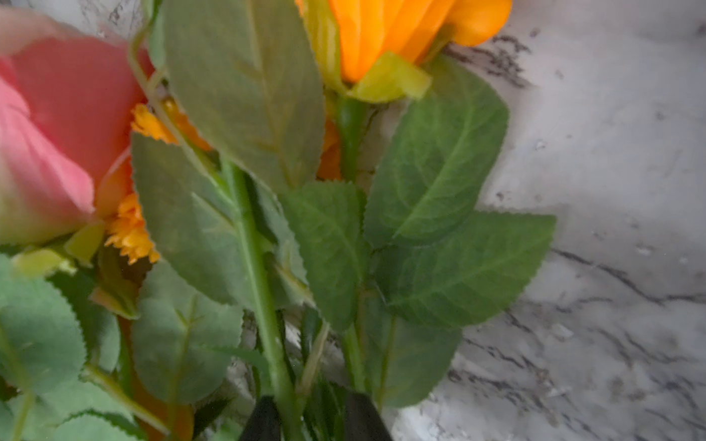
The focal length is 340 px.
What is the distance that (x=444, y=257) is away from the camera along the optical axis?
0.349 ft

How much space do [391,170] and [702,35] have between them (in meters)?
0.089

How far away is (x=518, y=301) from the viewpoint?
0.377 feet

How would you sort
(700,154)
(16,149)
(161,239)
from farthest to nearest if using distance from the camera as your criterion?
(700,154), (161,239), (16,149)

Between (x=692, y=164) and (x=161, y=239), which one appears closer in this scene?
(x=161, y=239)

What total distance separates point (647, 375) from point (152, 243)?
14.9cm

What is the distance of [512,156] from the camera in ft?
0.368

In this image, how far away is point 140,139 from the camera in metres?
0.080

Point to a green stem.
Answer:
[263,292]

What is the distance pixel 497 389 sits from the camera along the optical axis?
4.62 inches

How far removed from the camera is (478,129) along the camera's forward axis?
0.292 feet

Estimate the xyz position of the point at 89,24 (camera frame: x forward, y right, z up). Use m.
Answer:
(0.124, -0.107, 0.074)

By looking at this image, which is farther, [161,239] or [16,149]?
[161,239]

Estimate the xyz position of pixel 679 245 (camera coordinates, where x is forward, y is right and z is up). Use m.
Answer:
(0.109, 0.090, -0.007)

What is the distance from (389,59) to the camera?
0.078 m

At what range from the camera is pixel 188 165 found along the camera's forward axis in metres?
0.088

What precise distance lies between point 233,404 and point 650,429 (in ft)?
0.447
